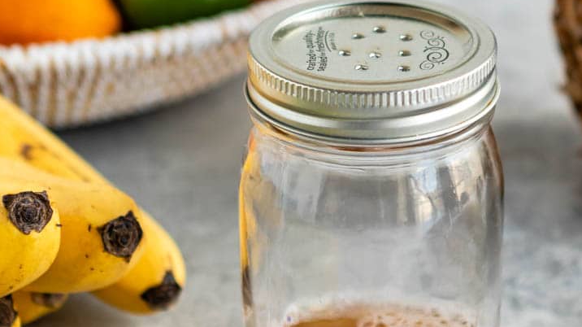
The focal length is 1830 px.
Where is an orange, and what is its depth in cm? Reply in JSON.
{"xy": [31, 3], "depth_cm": 71.2}
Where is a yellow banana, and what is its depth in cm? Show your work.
Location: (149, 274)
Endpoints: (129, 311), (169, 235)
Apparent size = √((169 − 129)² + (311 − 235)²) = 86 px
Real size ≈ 2.9 cm
Depth = focal length × real size / apparent size = 1830 × 2.9 / 86 = 61.7 cm
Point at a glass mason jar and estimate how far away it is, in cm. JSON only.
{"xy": [373, 243], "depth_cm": 55.4}
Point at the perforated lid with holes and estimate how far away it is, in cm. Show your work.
Location: (372, 70)
Endpoints: (249, 70), (495, 71)
Apparent size = √((495 − 249)² + (71 − 70)²) = 246 px
Real size ≈ 7.1 cm
Depth = focal length × real size / apparent size = 1830 × 7.1 / 246 = 52.8 cm
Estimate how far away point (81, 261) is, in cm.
56.1
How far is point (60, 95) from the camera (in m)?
0.72
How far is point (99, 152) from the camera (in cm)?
74.7
